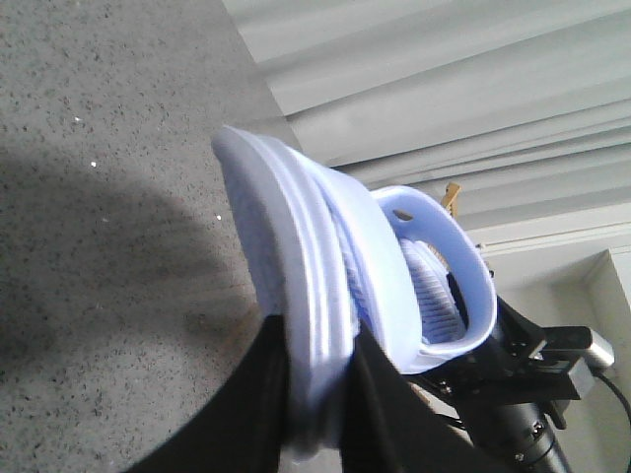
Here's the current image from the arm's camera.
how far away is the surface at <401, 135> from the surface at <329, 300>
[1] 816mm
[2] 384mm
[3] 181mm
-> [1] 816mm
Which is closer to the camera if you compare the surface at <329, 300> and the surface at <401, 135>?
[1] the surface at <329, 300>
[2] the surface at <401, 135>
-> [1] the surface at <329, 300>
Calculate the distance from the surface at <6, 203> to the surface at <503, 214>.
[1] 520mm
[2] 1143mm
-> [2] 1143mm
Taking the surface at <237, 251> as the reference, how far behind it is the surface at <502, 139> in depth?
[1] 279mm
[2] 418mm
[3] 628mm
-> [2] 418mm
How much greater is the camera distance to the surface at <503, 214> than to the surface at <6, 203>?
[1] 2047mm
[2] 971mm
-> [2] 971mm
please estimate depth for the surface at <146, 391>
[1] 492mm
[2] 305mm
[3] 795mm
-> [2] 305mm
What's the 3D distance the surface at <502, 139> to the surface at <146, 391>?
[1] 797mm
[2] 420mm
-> [1] 797mm
